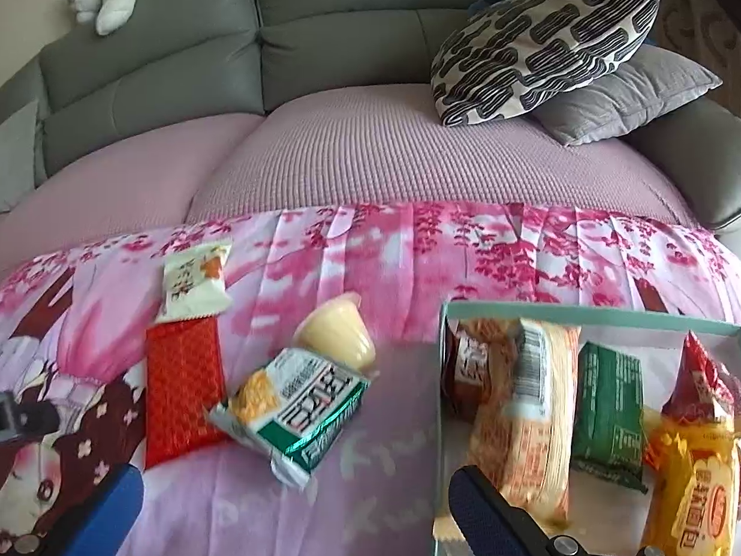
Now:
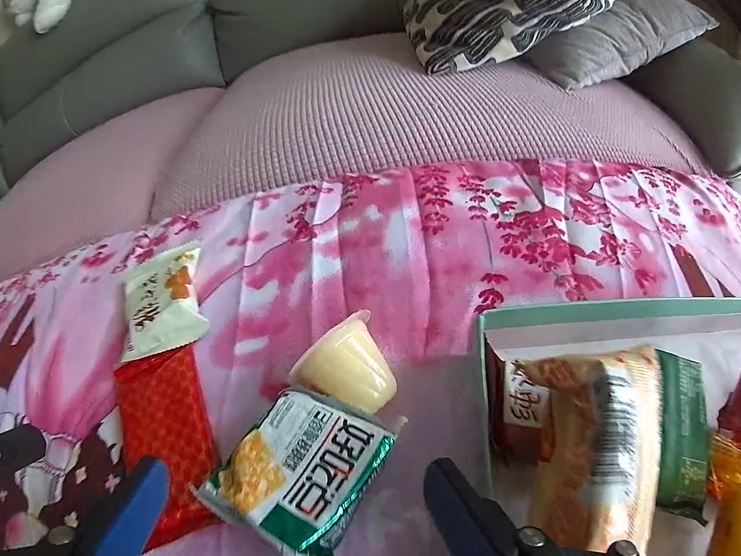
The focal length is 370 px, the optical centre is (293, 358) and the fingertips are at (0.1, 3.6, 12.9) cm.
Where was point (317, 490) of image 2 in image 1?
[304, 412]
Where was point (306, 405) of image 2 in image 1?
[303, 354]
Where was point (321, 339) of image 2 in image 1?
[320, 311]
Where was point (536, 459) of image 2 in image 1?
[477, 404]
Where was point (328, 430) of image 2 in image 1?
[318, 372]
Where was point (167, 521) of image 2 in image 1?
[176, 443]
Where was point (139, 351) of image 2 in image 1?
[171, 316]
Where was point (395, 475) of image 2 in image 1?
[367, 420]
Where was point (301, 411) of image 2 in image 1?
[299, 358]
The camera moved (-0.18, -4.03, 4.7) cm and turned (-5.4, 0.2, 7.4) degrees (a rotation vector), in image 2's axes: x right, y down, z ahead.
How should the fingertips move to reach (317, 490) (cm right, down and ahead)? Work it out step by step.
In image 1: (304, 412)
Lens distortion: small
With the camera's turn undone = (304, 412) rotated by (5.4, -0.2, -7.4) degrees = (307, 375)
Parallax in y = 375 - 490 = -115 px
Pixels from centre = 375 - 358 = 17 px
Depth = (focal length * move down - pixels from centre * move ahead) / parallax = (370 * (-4.03) - 17 * 4.7) / (-115) = (-1491.1 - 79.9) / (-115) = -1571 / (-115) = 13.7 cm
Right of the camera ≈ 0.9 cm
Down from the camera ≈ 5.1 cm
Offset = (right, down, depth) - fingertips = (0.9, 5.1, 13.7) - (0.1, 3.6, 12.9) = (0.8, 1.5, 0.8) cm
Between the fingers? maybe
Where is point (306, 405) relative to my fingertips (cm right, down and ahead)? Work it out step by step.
In image 1: (303, 354)
Lens distortion: small
With the camera's turn undone = (303, 354) rotated by (5.4, -0.2, -7.4) degrees = (299, 318)
Parallax in y = 318 - 405 = -87 px
Pixels from centre = 318 - 358 = -40 px
Depth = (focal length * move down - pixels from centre * move ahead) / parallax = (370 * (-4.03) - (-40) * 4.7) / (-87) = (-1491.1 - (-188)) / (-87) = -1303.1 / (-87) = 15.0 cm
Right of the camera = (x - centre x) * depth / focal length = (306 - 293) * 15.0 / 370 = 0.5 cm
Down from the camera = (y - centre y) * depth / focal length = (405 - 358) * 15.0 / 370 = 1.9 cm
Offset = (right, down, depth) - fingertips = (0.5, 1.9, 15.0) - (0.1, 3.6, 12.9) = (0.4, -1.7, 2.1) cm
Between the fingers? no
